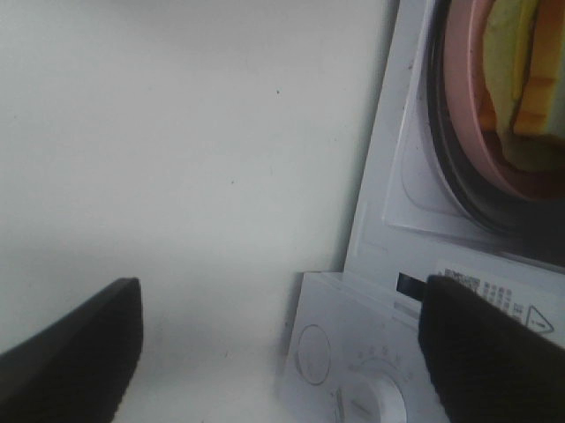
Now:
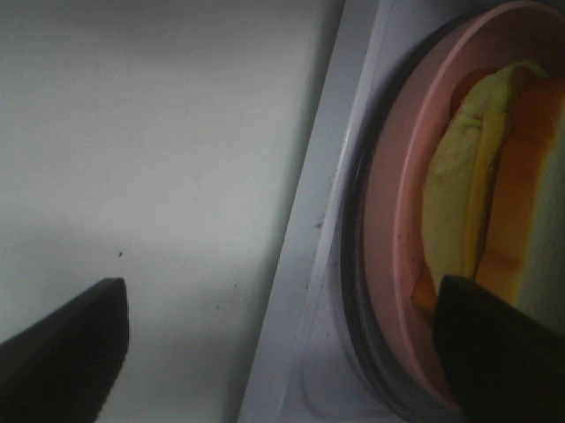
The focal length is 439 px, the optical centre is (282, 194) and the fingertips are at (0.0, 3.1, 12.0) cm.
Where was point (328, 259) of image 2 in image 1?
[417, 94]
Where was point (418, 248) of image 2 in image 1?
[482, 83]
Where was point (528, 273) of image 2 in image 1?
[559, 86]
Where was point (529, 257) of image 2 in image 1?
[559, 74]
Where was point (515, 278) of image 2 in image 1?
[549, 91]
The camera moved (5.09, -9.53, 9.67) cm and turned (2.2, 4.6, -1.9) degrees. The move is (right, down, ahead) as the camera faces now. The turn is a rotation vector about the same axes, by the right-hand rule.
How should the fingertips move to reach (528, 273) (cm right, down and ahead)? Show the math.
Match in image 1: (559, 86)
Lens distortion: small
Corrected for the turn = (559, 86) rotated by (-2.2, -4.6, 1.9) degrees = (513, 116)
Shift in y = 116 − 273 = -157 px
Pixels from centre = 116 − 194 = -78 px
Depth = (focal length × move down − pixels from centre × move ahead) ÷ shift = (439 × (-9.53) − (-78) × 9.67) ÷ (-157) = (-4183.67 − (-754.26)) ÷ (-157) = -3429.41 ÷ (-157) = 21.8 cm
Right of the camera ≈ 12.0 cm
Down from the camera ≈ 3.9 cm
Offset = (right, down, depth) − fingertips = (12.0, 3.9, 21.8) − (0.0, 3.1, 12.0) = (12.0, 0.8, 9.8) cm
Between the fingers? no
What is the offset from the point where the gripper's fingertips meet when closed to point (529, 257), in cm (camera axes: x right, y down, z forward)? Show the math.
Match in image 1: (559, 74)
Lens distortion: small
Corrected for the turn = (559, 74) rotated by (-2.2, -4.6, 1.9) degrees = (513, 105)
Shift in y = 105 − 257 = -152 px
Pixels from centre = 105 − 194 = -89 px
Depth = (focal length × move down − pixels from centre × move ahead) ÷ shift = (439 × (-9.53) − (-89) × 9.67) ÷ (-152) = (-4183.67 − (-860.63)) ÷ (-152) = -3323.04 ÷ (-152) = 21.9 cm
Right of the camera ≈ 12.2 cm
Down from the camera ≈ 3.1 cm
Offset = (right, down, depth) − fingertips = (12.2, 3.1, 21.9) − (0.0, 3.1, 12.0) = (12.2, 0.0, 9.9) cm
Between the fingers? no
